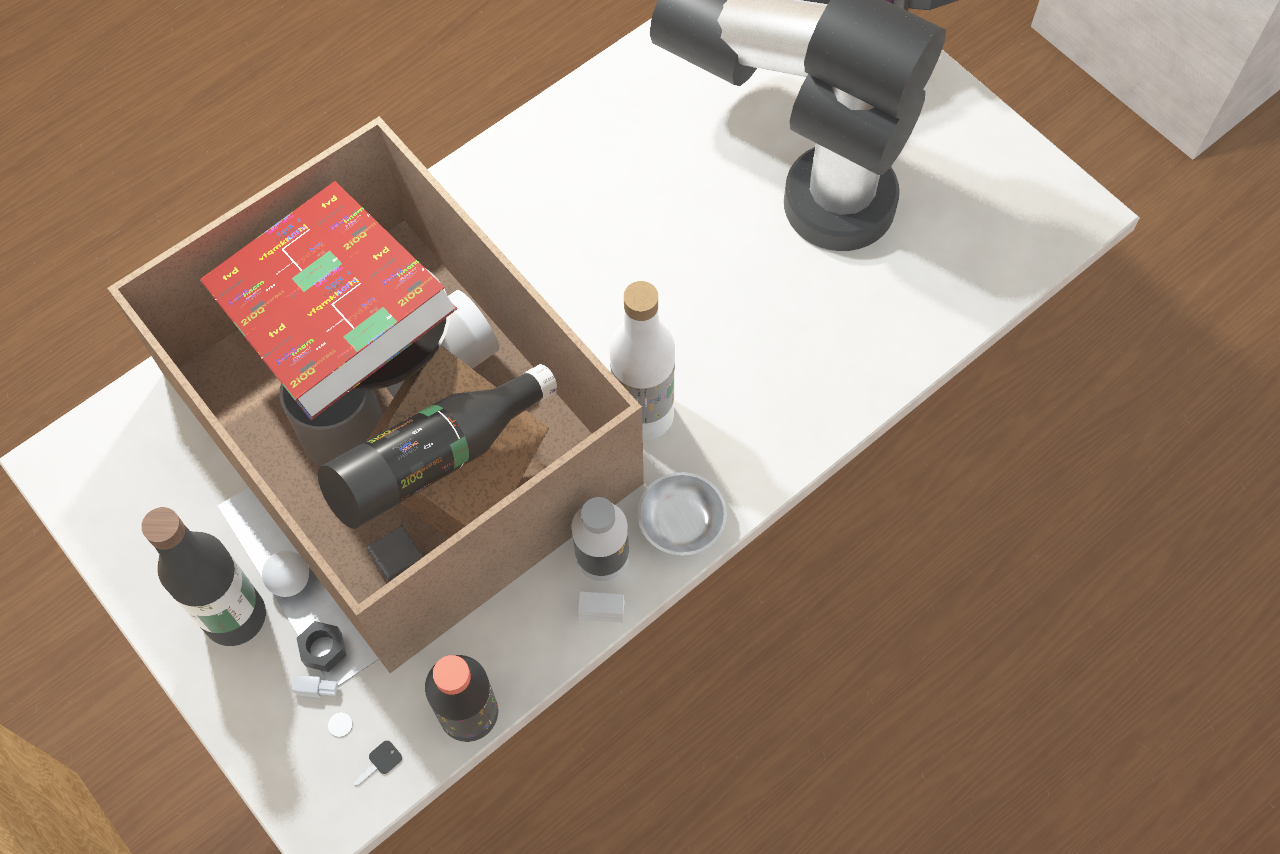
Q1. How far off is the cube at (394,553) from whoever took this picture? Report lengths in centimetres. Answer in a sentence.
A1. The distance between the lens and the cube at (394,553) is 140 cm.

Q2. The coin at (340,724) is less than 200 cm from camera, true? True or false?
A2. True

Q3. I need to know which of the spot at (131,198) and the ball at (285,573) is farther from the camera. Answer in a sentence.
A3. Given the spot at (131,198) and the ball at (285,573), the farther one from the lens is the spot at (131,198).

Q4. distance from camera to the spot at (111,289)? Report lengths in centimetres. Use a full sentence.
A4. The camera's distance to the spot at (111,289) comes out to 137 cm.

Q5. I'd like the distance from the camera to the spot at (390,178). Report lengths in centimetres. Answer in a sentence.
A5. Looking through the camera, the spot at (390,178) is about 153 cm away.

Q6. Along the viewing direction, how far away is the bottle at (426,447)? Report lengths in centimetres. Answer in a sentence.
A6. Along the camera's viewing axis, the bottle at (426,447) is 128 cm out.

